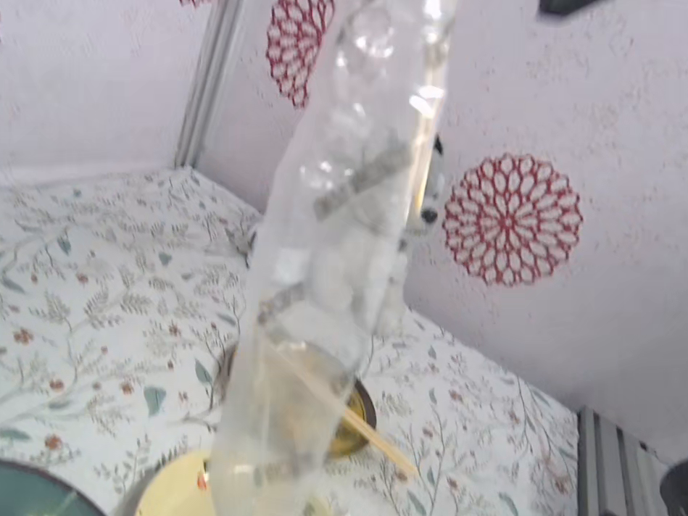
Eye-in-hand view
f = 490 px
Looking at the point at (338, 515) and the point at (626, 113), the camera sits closer to the point at (338, 515).
Looking at the point at (404, 440) and the point at (642, 156), the camera sits closer to the point at (404, 440).
Looking at the point at (147, 373) and the point at (496, 63), the camera sits closer to the point at (147, 373).
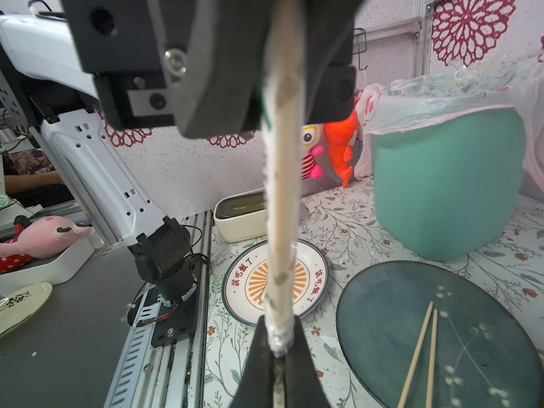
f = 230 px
Looking at the point at (514, 289) and the point at (456, 43), the camera sits closer to the point at (514, 289).
Looking at the point at (34, 30) and the point at (190, 180), the camera sits closer to the point at (34, 30).
Looking at the point at (393, 341) and the point at (86, 380), the camera sits closer to the point at (393, 341).
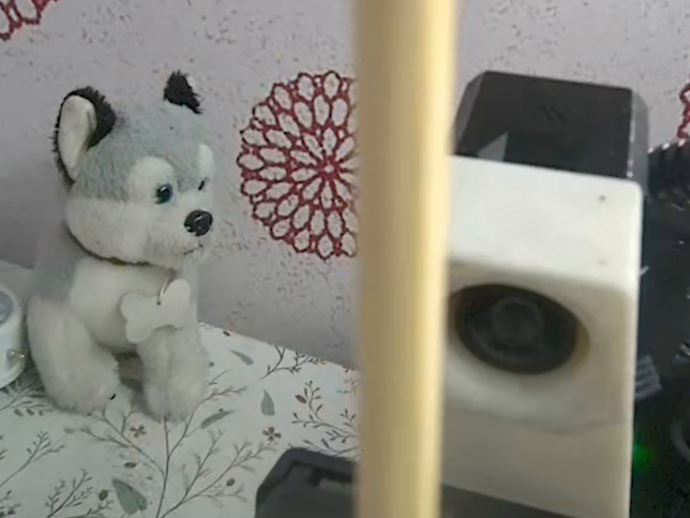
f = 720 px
Looking at the point at (5, 113) and the point at (26, 386), the camera sits closer to the point at (26, 386).
Looking at the point at (65, 364) and the point at (527, 278), the camera sits closer to the point at (527, 278).
Looking at the point at (143, 55) and the point at (235, 333), the camera sits closer to the point at (143, 55).
